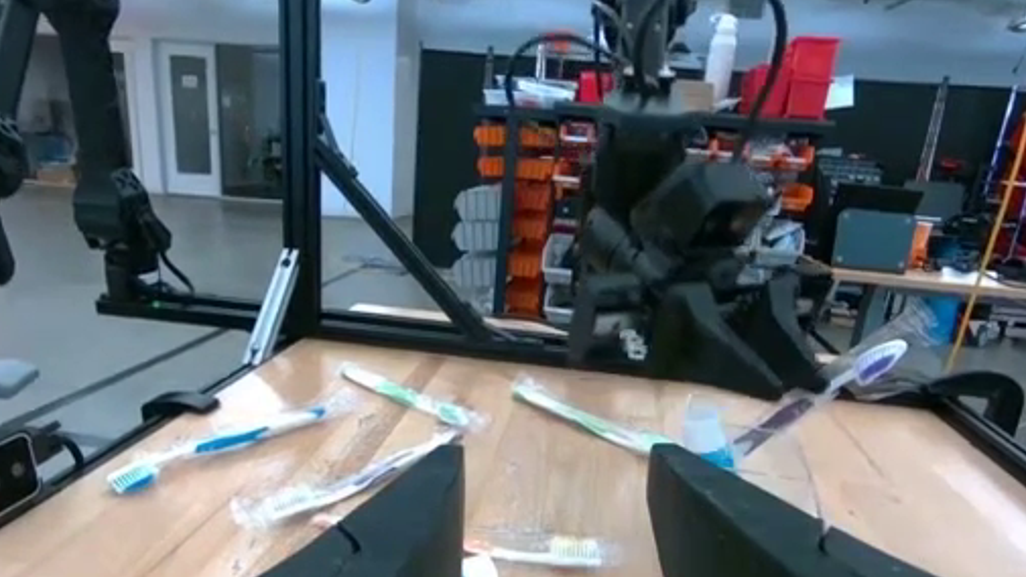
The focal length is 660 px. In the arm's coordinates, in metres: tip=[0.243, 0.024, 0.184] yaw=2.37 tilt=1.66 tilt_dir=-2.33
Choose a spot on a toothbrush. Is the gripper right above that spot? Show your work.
Toothbrush: at (135, 476)
Going straight down, the gripper lands: below the image
Offset right in the image ≈ -0.246 m
Offset up in the image ≈ 0.307 m
Image right, in the arm's axes = (cos(yaw), sin(yaw)) = (cos(2.37), sin(2.37)) = (-0.717, 0.697)
Image up, in the arm's axes = (-sin(yaw), cos(yaw)) = (-0.697, -0.717)
Move = offset right × image right + offset up × image up = -0.246 × (-0.717, 0.697) + 0.307 × (-0.697, -0.717) = (-0.038, -0.392) m
Goal = tip + move = (0.243, 0.024) + (-0.038, -0.392) = (0.205, -0.368) m
Distance to move = √((-0.038)² + (-0.392)²) = 0.394 m
Lined up (within 0.02 m)? 0.394 ≥ 0.02, so no
